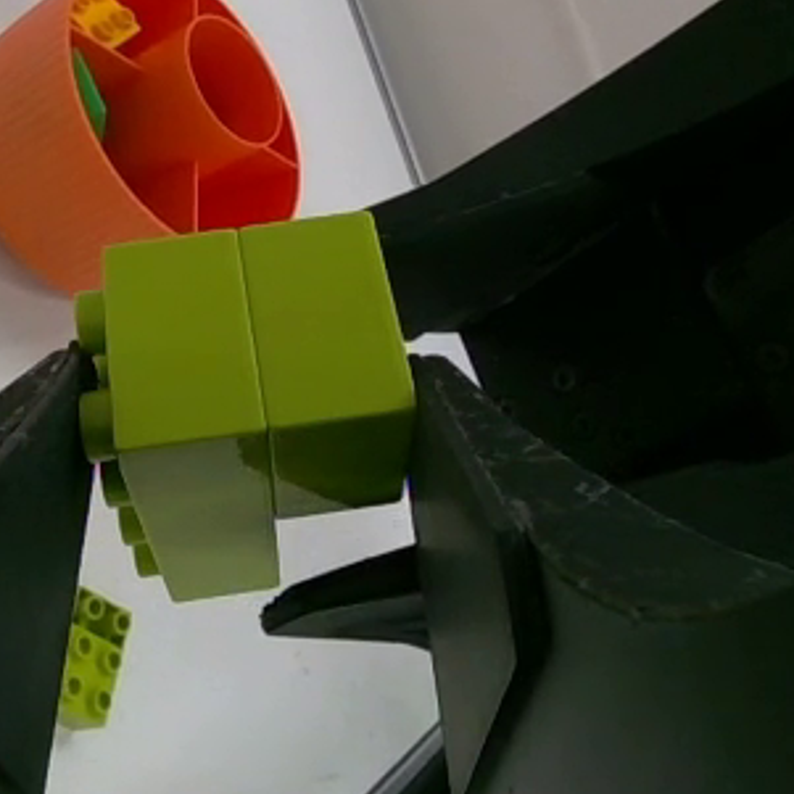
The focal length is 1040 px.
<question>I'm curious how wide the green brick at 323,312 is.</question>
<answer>About 1.8 centimetres across.</answer>
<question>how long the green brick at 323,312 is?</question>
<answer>I'd say 4.1 centimetres.</answer>
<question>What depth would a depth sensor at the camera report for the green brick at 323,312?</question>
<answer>I'd say 13.7 centimetres.</answer>
